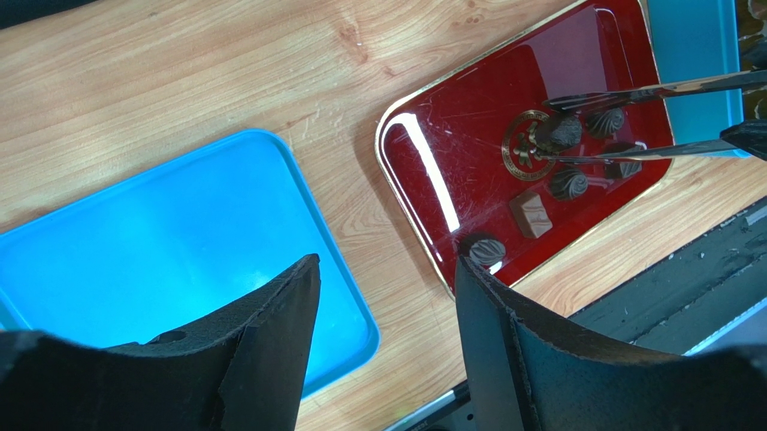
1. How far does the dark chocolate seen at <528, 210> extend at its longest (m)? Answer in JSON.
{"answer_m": 0.04}
